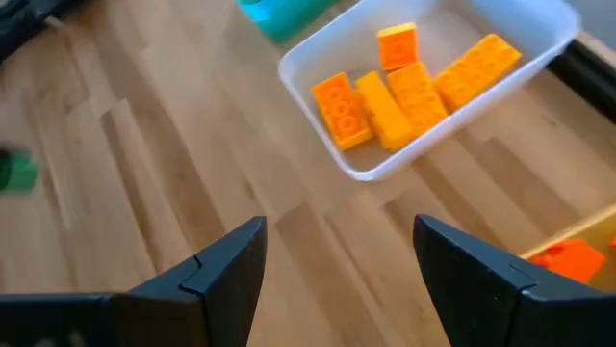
**How far ahead of the fingertips, along the gripper's axis, is the teal bin at (281, 15)?**
around 25.0 cm

**How far ahead of the fingertips, along the gripper's axis, is the orange block at (334, 93)?**
around 20.2 cm

**How far ahead of the fingertips, along the gripper's axis, is the orange-red block at (572, 259)?**
around 7.1 cm

**How far ahead of the fingertips, along the gripper's axis, is the yellow-orange brick at (475, 71)?**
around 17.7 cm

**sideways and vertical correction to aim the gripper at the orange-red block at (572, 259)?**
15.5 cm right, then 6.5 cm down

**I'm trying to aim at the teal bin at (281, 15) — tell me the sideways and up/down shift.**
4.4 cm left, then 9.5 cm up

**Operator question: how far should I jog the arm left/right and up/down to center on the yellow-orange brick at (475, 71)?**
12.4 cm right, then 4.5 cm up

